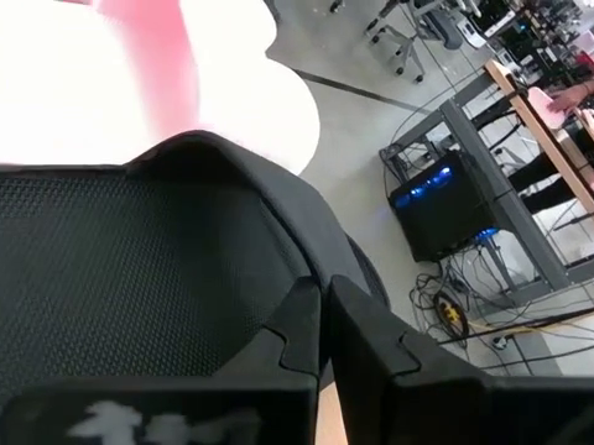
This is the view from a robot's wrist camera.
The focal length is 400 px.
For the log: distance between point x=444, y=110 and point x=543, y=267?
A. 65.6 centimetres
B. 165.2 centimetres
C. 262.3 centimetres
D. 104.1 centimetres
D. 104.1 centimetres
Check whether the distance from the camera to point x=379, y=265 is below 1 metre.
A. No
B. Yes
A. No
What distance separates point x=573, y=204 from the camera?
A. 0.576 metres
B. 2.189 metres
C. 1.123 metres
B. 2.189 metres
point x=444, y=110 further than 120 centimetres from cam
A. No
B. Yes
B. Yes
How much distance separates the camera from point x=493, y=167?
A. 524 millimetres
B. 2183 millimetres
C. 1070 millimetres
B. 2183 millimetres
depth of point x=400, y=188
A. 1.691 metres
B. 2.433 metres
B. 2.433 metres
